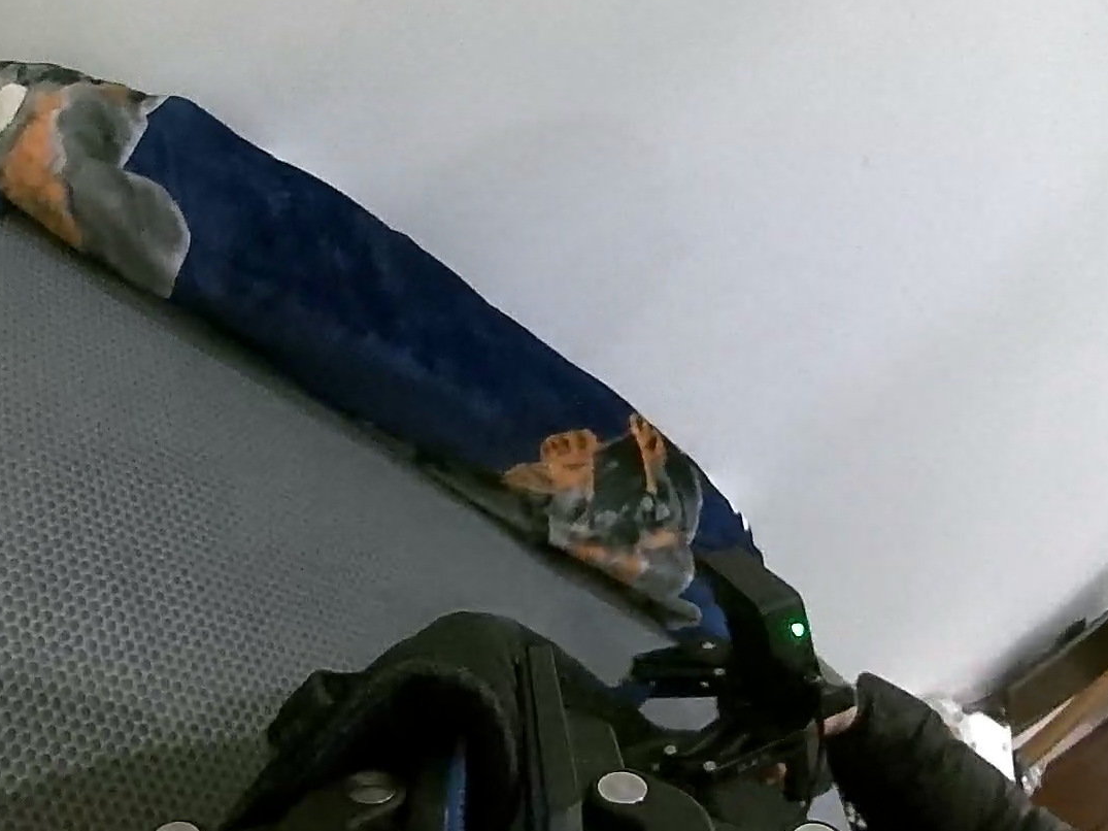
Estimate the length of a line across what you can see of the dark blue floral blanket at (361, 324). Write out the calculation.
Actual size: about 11.1 cm
Opposite edges: (319, 398), (411, 240)
Apparent size = sqrt((411 - 319)^2 + (398 - 240)^2) = 183 px
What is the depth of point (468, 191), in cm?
39.8
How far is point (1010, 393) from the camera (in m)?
0.597
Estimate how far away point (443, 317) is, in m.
0.368
